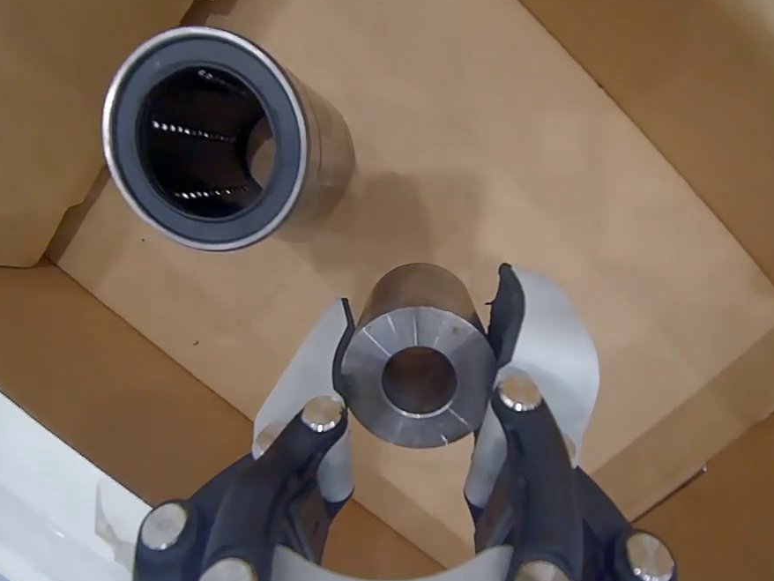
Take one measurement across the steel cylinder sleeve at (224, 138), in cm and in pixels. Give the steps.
Real size ≈ 5.0 cm
Edges: (154, 225), (282, 68)
Apparent size = √((282 − 154)² + (225 − 68)²) = 203 px
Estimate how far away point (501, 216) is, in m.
0.166
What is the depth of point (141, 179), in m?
0.104
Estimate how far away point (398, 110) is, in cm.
15.7
